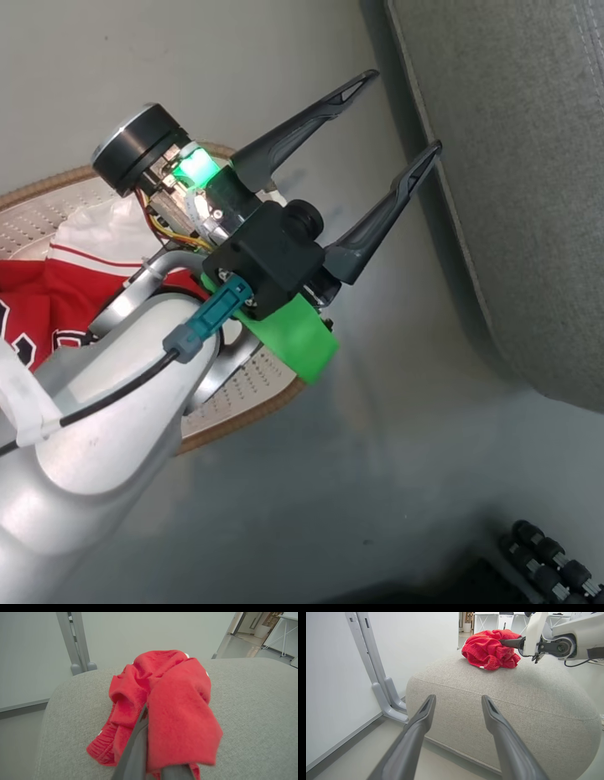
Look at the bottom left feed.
Please tell me the depth of the spot at pixel (109, 768) as seen from the camera.
Approximately 124 mm.
How much distance lies between the spot at pixel (241, 747) and the spot at pixel (207, 633), point to point?
Approximately 809 mm.
So how far away from us is the spot at pixel (27, 686) in this picture?
Approximately 467 mm.
For this image, determine the depth of the spot at pixel (213, 702).
Approximately 217 mm.
how far the spot at pixel (27, 686) from the spot at pixel (213, 702)
Approximately 700 mm.
